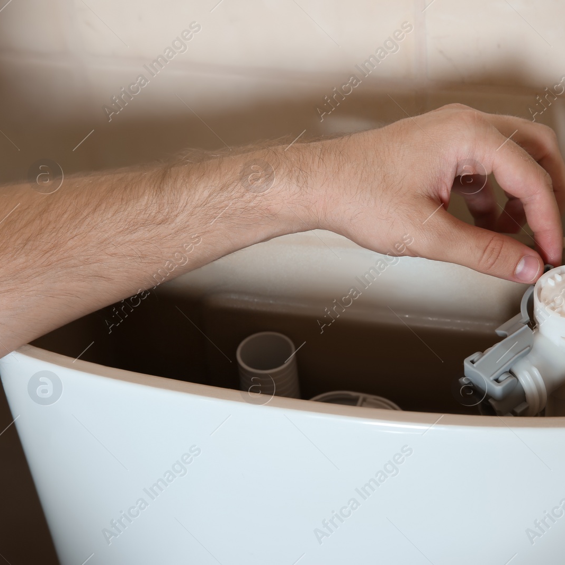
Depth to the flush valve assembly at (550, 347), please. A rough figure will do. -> approximately 47 cm
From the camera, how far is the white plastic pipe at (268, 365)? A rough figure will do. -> approximately 57 cm
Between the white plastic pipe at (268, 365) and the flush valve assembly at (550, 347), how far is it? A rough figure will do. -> approximately 17 cm
